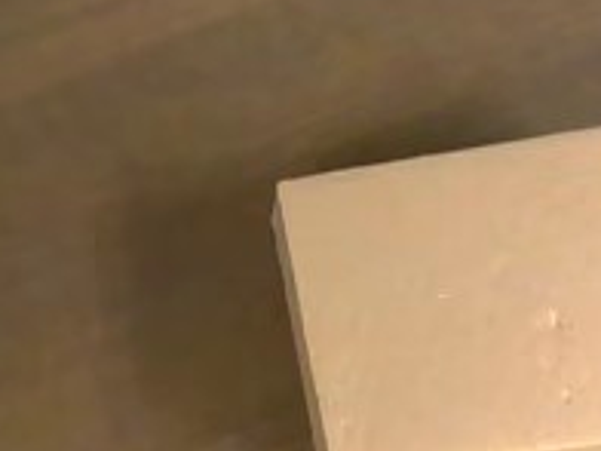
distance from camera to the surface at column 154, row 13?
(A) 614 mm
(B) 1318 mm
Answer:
A
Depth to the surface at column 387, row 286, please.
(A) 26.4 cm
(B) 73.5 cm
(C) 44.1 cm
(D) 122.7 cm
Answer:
C
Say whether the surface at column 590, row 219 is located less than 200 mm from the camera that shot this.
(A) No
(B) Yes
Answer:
A
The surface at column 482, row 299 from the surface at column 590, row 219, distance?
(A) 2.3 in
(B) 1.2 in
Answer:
A
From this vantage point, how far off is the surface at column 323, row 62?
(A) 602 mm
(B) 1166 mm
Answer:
A
